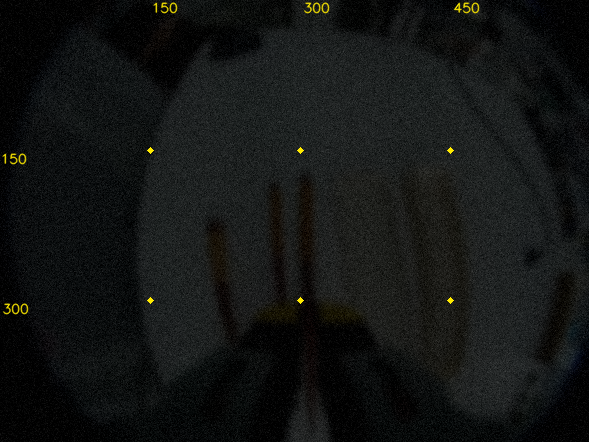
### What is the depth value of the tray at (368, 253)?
From the viewpoint of this photo, the tray at (368, 253) is 6.5 inches away.

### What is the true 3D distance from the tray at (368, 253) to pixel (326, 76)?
A string stretched from the tray at (368, 253) to pixel (326, 76) would measure 9.3 inches.

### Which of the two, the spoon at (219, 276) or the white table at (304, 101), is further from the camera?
In terms of distance to the camera, between the spoon at (219, 276) and the white table at (304, 101) the larger belongs to the white table.

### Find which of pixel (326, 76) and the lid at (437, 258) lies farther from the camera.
For pixel (326, 76) versus the lid at (437, 258), the deeper object is pixel (326, 76).

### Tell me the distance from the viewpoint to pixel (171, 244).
Relative to the camera, pixel (171, 244) sits at a depth of 6.3 inches.

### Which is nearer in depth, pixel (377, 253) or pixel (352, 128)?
Measured from the camera, the closer of pixel (377, 253) and pixel (352, 128) is pixel (377, 253).

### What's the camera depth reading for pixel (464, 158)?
Relative to the camera, pixel (464, 158) sits at a depth of 7.9 inches.

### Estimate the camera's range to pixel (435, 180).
Looking through the camera, pixel (435, 180) is about 6.7 inches away.

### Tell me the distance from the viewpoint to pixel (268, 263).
From the viewpoint of this photo, pixel (268, 263) is 6.3 inches away.

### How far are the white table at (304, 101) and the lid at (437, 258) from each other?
The direct distance between the white table at (304, 101) and the lid at (437, 258) works out to 8.9 inches.

